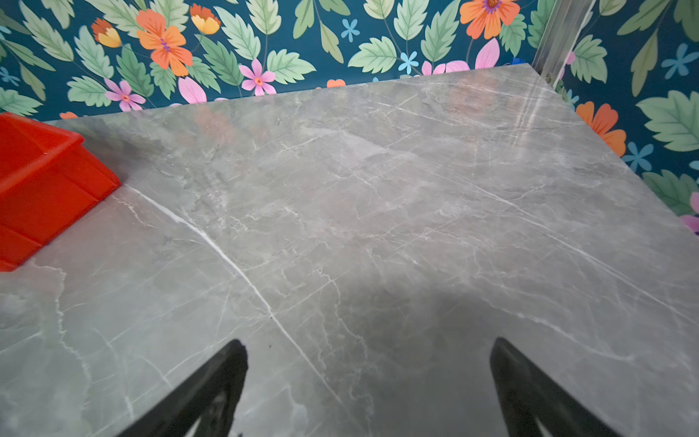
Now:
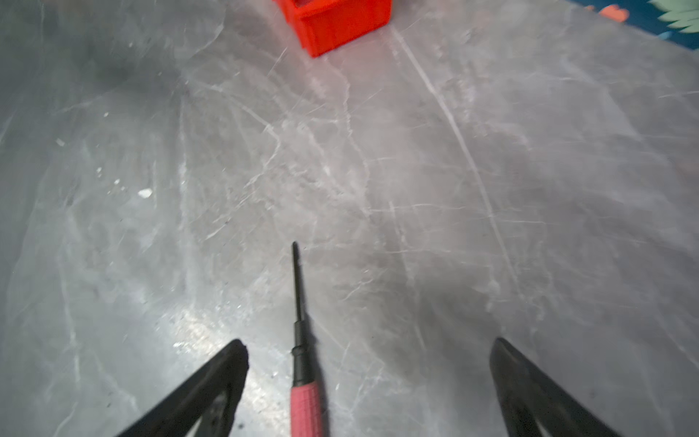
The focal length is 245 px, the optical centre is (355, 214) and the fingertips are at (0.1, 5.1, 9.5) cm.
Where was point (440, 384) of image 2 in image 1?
out of view
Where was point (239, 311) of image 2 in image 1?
out of view
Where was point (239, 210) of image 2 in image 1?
out of view
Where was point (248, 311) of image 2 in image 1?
out of view
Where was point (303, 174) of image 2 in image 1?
out of view
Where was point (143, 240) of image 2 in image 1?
out of view
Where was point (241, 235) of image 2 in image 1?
out of view
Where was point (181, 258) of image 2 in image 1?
out of view
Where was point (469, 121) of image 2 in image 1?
[226, 226]
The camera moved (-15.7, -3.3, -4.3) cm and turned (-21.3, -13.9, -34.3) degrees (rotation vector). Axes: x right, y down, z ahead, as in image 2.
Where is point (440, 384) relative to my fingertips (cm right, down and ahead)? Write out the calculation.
In image 1: out of view, so can't triangulate
Estimated depth ~ 19.4 cm
Right of the camera ~ 6.7 cm
Down from the camera ~ 12.6 cm
From the fingertips = (right, down, depth) - fingertips = (6.7, 12.6, 19.4) - (0.1, 5.1, 9.5) = (6.6, 7.5, 9.9) cm
Between the fingers? no
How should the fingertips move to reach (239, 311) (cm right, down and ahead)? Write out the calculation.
In image 1: out of view, so can't triangulate
Estimated depth ~ 21.4 cm
Right of the camera ~ -10.3 cm
Down from the camera ~ 7.9 cm
From the fingertips = (right, down, depth) - fingertips = (-10.3, 7.9, 21.4) - (0.1, 5.1, 9.5) = (-10.4, 2.8, 11.9) cm
Between the fingers? no
